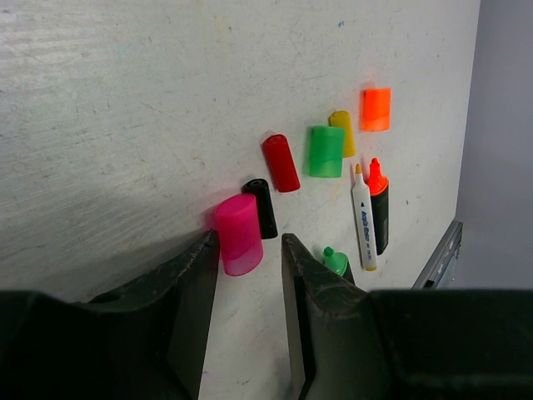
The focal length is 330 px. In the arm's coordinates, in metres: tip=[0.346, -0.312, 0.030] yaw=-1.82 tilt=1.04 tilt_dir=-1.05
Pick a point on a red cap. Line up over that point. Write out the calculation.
Red cap: at (281, 162)
Spot straight below the gripper: (248, 239)
Error right in the picture ≈ 0.032 m
Error up in the picture ≈ 0.032 m
Picture right, in the arm's axes = (cos(yaw), sin(yaw)) = (cos(-1.82), sin(-1.82)) = (-0.247, -0.969)
Picture up, in the arm's axes = (-sin(yaw), cos(yaw)) = (0.969, -0.247)
Move = error right · picture right + error up · picture up = 0.032 · (-0.247, -0.969) + 0.032 · (0.969, -0.247) = (0.023, -0.039) m
Target = tip + move = (0.346, -0.312) + (0.023, -0.039) = (0.369, -0.351) m
Distance to move = √(0.023² + (-0.039)²) = 0.045 m
Lined up to begin with (within 0.02 m)? 0.045 ≥ 0.02, so no
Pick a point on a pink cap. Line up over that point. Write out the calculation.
Pink cap: at (238, 233)
Spot straight below the gripper: (248, 239)
Error right in the picture ≈ -0.006 m
Error up in the picture ≈ 0.005 m
Picture right, in the arm's axes = (cos(yaw), sin(yaw)) = (cos(-1.82), sin(-1.82)) = (-0.247, -0.969)
Picture up, in the arm's axes = (-sin(yaw), cos(yaw)) = (0.969, -0.247)
Move = error right · picture right + error up · picture up = -0.006 · (-0.247, -0.969) + 0.005 · (0.969, -0.247) = (0.006, 0.005) m
Target = tip + move = (0.346, -0.312) + (0.006, 0.005) = (0.352, -0.307) m
Distance to move = √(0.006² + 0.005²) = 0.008 m
Lined up to begin with (within 0.02 m)? 0.008 < 0.02, so yes
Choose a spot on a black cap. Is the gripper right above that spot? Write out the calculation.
Black cap: at (262, 207)
Spot straight below the gripper: (248, 239)
Error right in the picture ≈ 0.017 m
Error up in the picture ≈ 0.011 m
Picture right, in the arm's axes = (cos(yaw), sin(yaw)) = (cos(-1.82), sin(-1.82)) = (-0.247, -0.969)
Picture up, in the arm's axes = (-sin(yaw), cos(yaw)) = (0.969, -0.247)
Move = error right · picture right + error up · picture up = 0.017 · (-0.247, -0.969) + 0.011 · (0.969, -0.247) = (0.006, -0.019) m
Target = tip + move = (0.346, -0.312) + (0.006, -0.019) = (0.352, -0.331) m
Distance to move = √(0.006² + (-0.019)²) = 0.01992 m
Lined up (within 0.02 m)? 0.01992 < 0.02, so yes
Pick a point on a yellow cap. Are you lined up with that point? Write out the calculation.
Yellow cap: at (348, 145)
Spot straight below the gripper: (248, 239)
Error right in the picture ≈ 0.101 m
Error up in the picture ≈ 0.038 m
Picture right, in the arm's axes = (cos(yaw), sin(yaw)) = (cos(-1.82), sin(-1.82)) = (-0.247, -0.969)
Picture up, in the arm's axes = (-sin(yaw), cos(yaw)) = (0.969, -0.247)
Move = error right · picture right + error up · picture up = 0.101 · (-0.247, -0.969) + 0.038 · (0.969, -0.247) = (0.012, -0.107) m
Target = tip + move = (0.346, -0.312) + (0.012, -0.107) = (0.358, -0.419) m
Distance to move = √(0.012² + (-0.107)²) = 0.108 m
Lined up (within 0.02 m)? 0.108 ≥ 0.02, so no
